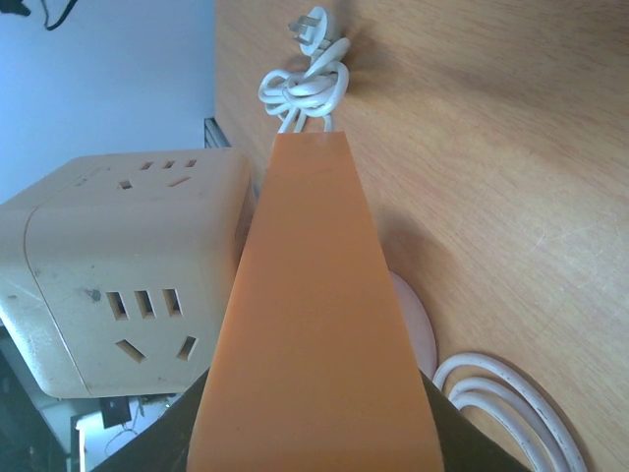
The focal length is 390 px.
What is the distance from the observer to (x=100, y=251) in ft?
0.280

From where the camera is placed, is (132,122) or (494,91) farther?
(132,122)

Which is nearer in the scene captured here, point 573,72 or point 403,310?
point 573,72

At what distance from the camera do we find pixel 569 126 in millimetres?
163

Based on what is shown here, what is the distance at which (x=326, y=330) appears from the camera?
0.077 metres

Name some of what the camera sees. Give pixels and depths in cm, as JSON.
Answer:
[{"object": "plug", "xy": [314, 33], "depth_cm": 29.1}]

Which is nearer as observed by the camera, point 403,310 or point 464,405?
point 464,405

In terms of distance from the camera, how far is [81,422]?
256.2 cm

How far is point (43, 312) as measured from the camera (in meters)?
0.091

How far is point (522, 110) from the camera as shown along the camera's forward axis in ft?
0.591

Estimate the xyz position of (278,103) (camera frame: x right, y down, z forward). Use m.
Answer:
(-0.032, -0.125, 0.373)

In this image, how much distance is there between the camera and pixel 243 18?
0.495 meters

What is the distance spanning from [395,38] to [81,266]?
0.236 metres

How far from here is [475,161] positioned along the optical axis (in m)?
0.210

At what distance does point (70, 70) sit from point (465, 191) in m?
0.685

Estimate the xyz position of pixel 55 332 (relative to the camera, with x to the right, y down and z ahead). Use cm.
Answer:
(-6.3, 2.5, 9.4)

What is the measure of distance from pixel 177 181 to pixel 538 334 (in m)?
0.187

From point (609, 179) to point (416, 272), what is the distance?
0.137 metres
